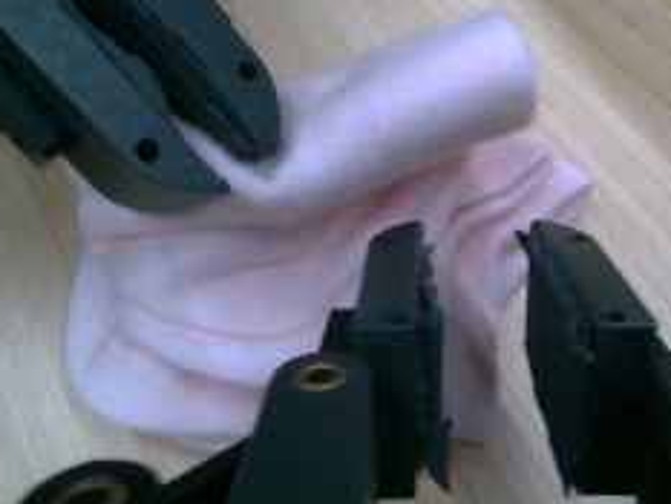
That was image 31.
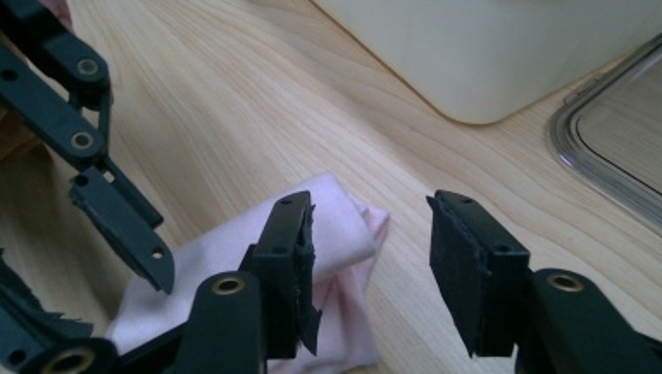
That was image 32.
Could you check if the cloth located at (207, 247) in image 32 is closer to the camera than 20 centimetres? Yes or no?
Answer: Yes
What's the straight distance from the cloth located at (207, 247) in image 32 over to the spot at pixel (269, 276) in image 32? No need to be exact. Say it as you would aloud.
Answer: Six centimetres
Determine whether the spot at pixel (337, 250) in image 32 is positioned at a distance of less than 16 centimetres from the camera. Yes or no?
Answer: Yes
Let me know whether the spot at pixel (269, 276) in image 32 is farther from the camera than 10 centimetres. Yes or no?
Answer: No
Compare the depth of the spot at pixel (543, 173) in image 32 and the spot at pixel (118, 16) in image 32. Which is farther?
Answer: The spot at pixel (118, 16) in image 32
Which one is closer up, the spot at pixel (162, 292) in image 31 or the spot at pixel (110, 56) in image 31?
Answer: The spot at pixel (110, 56) in image 31
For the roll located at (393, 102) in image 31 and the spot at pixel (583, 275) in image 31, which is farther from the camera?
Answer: The roll located at (393, 102) in image 31
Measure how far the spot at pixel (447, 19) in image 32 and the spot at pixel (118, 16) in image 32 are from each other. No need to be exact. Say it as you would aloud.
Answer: Twenty-three centimetres
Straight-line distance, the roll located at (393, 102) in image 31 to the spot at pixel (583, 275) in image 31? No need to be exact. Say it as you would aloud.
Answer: Four centimetres
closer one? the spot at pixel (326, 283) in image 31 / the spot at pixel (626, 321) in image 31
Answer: The spot at pixel (626, 321) in image 31
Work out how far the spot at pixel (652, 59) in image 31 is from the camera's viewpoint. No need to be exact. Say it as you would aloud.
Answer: Fifteen centimetres
